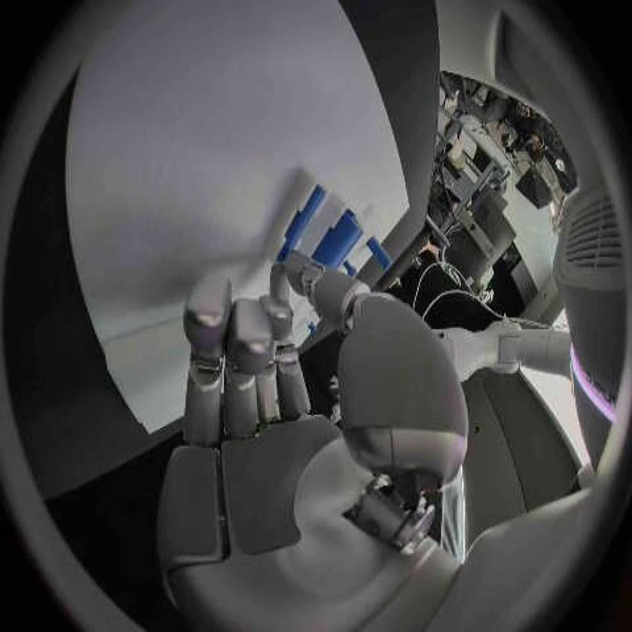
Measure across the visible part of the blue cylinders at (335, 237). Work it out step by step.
Real span: about 2.3 cm
Edges: (326, 231), (351, 248)
Span in pixels = sqrt((351 - 326)^2 + (248 - 231)^2) = 30 px
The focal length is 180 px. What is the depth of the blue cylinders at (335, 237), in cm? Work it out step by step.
Depth = focal length * real span / span in pixels = 180 * 2.3 / 30 = 13.8 cm
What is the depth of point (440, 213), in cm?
106.9
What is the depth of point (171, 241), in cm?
6.7
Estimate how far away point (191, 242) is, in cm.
7.7
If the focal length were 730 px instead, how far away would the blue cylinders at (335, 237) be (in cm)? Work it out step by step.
Depth = focal length * real span / span in pixels = 730 * 2.3 / 30 = 56.0 cm
